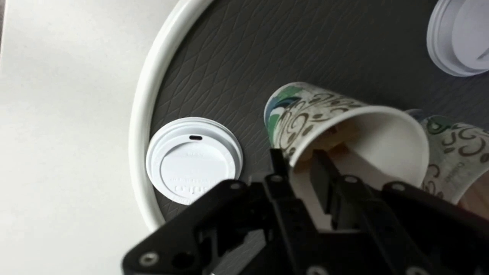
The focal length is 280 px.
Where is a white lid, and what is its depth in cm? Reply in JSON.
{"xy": [194, 156], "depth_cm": 25.6}
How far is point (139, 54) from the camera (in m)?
0.25
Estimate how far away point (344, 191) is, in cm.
12.0
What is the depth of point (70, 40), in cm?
23.6
